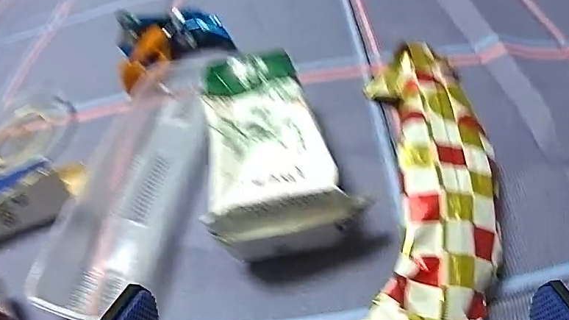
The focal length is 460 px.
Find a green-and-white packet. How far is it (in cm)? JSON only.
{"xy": [272, 165], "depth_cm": 18.4}
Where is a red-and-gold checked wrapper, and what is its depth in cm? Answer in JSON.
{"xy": [441, 210], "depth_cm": 16.4}
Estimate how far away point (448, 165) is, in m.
0.177
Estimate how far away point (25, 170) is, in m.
0.215
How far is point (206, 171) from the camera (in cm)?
23.5
